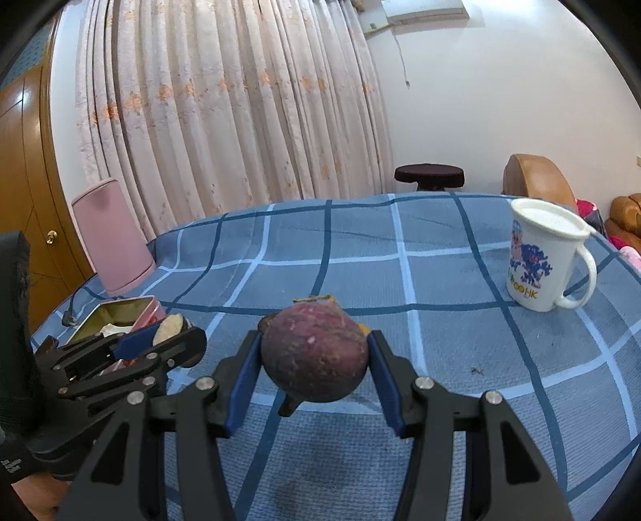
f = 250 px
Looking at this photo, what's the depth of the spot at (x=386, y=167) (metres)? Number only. 2.18
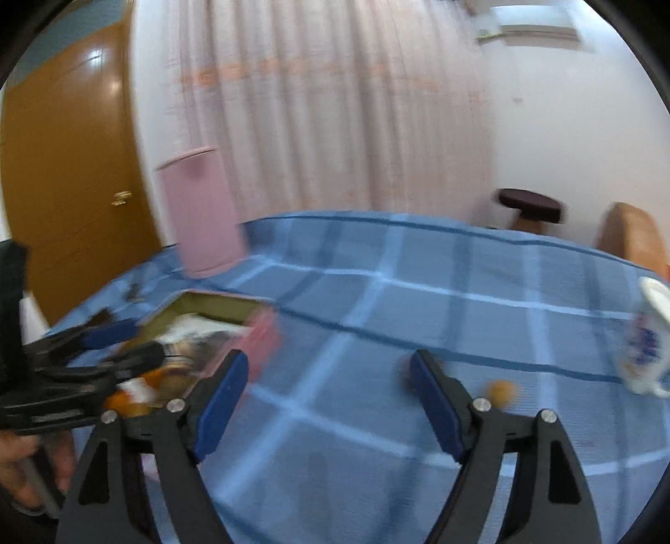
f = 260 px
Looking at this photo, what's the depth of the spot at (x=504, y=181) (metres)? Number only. 1.84
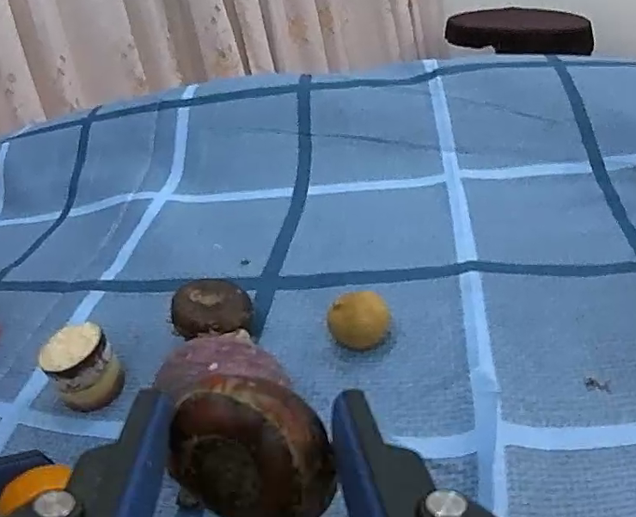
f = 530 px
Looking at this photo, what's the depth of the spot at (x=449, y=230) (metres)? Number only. 0.29
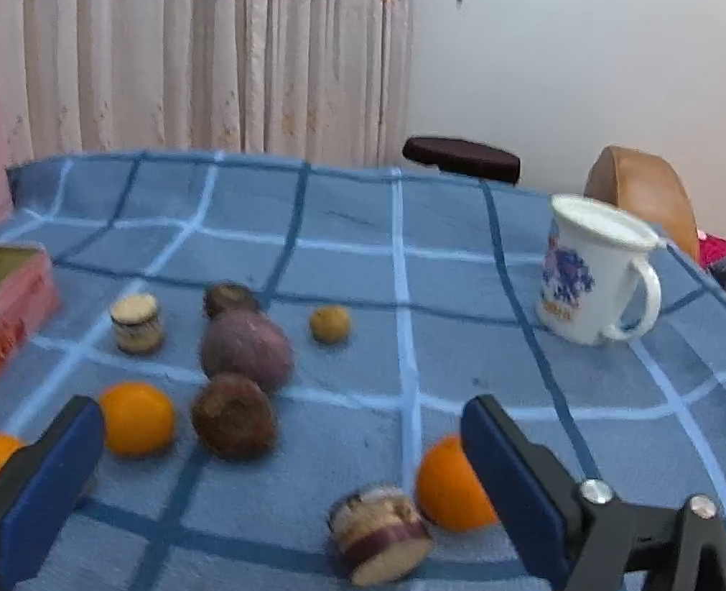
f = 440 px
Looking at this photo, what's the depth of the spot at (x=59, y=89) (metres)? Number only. 0.87
